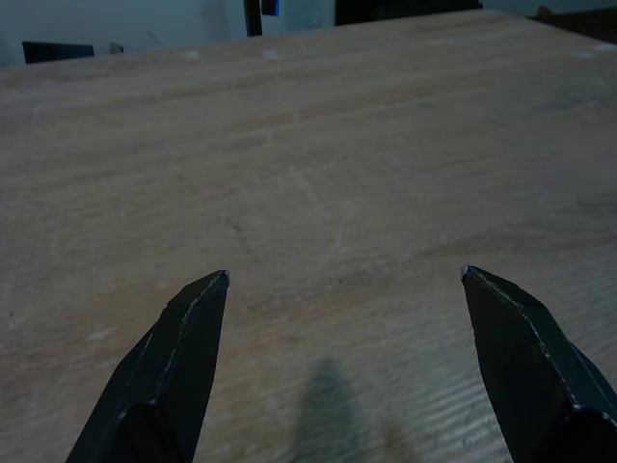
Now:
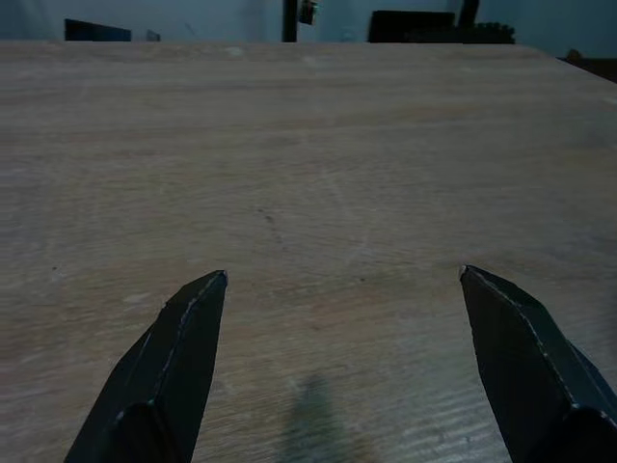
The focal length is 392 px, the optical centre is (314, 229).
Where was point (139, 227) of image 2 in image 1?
[100, 256]
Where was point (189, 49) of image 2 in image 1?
[144, 59]
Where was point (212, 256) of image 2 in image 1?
[180, 277]
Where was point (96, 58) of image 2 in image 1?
[47, 80]
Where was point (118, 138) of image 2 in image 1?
[74, 163]
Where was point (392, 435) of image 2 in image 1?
[383, 448]
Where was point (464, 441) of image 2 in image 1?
[460, 444]
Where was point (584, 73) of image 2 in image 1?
[552, 31]
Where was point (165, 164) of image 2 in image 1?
[125, 184]
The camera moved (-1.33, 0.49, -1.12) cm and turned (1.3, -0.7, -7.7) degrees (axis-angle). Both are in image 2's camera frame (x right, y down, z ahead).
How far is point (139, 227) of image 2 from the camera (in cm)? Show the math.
In image 1: (100, 256)
Lens distortion: small
Without the rotation = (100, 256) rotated by (-1.3, 0.7, 7.7) degrees = (104, 236)
Shift in x = 104 - 139 = -35 px
Pixels from centre = 104 - 314 = -210 px
Depth = (focal length * move right - pixels from centre * move ahead) / shift = (392 * (-1.33) - (-210) * (-1.12)) / (-35) = (-521.36 - 235.2) / (-35) = -756.56 / (-35) = 21.6 cm
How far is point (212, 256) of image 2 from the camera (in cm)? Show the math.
In image 1: (180, 277)
Lens distortion: small
Without the rotation = (180, 277) rotated by (-1.3, 0.7, 7.7) degrees = (179, 268)
Shift in x = 179 - 212 = -33 px
Pixels from centre = 179 - 314 = -135 px
Depth = (focal length * move right - pixels from centre * move ahead) / shift = (392 * (-1.33) - (-135) * (-1.12)) / (-33) = (-521.36 - 151.2) / (-33) = -672.56 / (-33) = 20.4 cm
